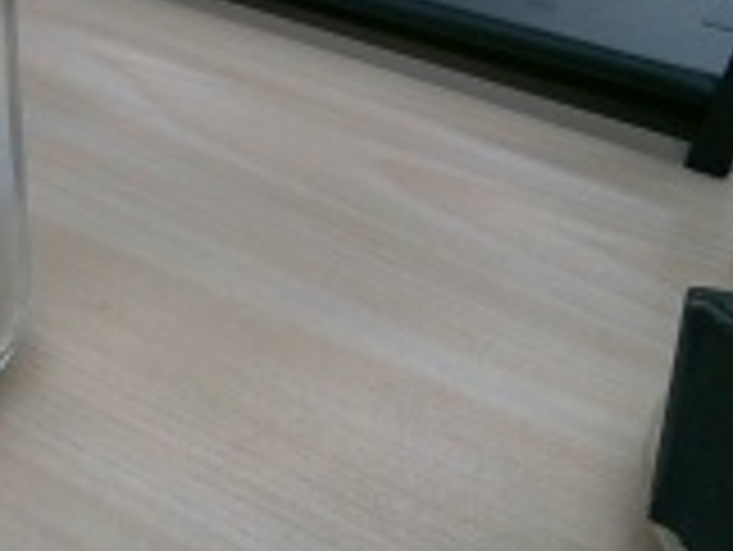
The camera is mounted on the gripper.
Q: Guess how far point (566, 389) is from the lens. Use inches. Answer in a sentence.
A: Looking through the camera, point (566, 389) is about 7.6 in away.
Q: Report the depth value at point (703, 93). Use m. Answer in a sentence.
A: The z-distance from the camera to point (703, 93) is 0.262 m.
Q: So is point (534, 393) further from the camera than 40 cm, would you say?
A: no
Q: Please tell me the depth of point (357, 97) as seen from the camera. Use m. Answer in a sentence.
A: In this image, the depth of point (357, 97) is roughly 0.267 m.
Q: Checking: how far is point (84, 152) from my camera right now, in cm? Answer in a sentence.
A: The distance between the lens and point (84, 152) is 22.6 cm.
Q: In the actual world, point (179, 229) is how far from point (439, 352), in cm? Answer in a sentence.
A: The actual distance between point (179, 229) and point (439, 352) is close to 6.0 cm.
